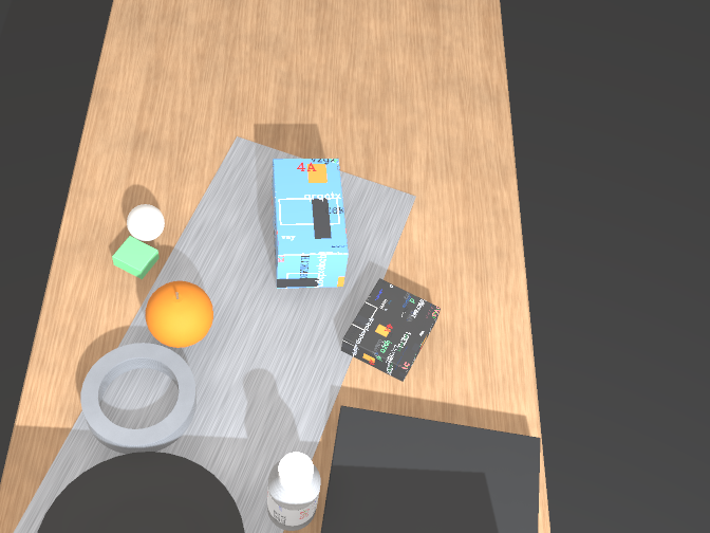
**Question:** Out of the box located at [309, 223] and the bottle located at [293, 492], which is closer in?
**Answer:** The bottle

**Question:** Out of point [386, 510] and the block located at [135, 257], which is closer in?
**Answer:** Point [386, 510]

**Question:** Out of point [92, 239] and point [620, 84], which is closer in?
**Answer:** Point [92, 239]

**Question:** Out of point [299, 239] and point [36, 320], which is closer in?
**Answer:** Point [299, 239]

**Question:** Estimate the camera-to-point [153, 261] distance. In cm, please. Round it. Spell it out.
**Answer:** One hundred one centimetres

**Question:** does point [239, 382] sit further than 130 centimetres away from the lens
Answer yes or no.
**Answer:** No

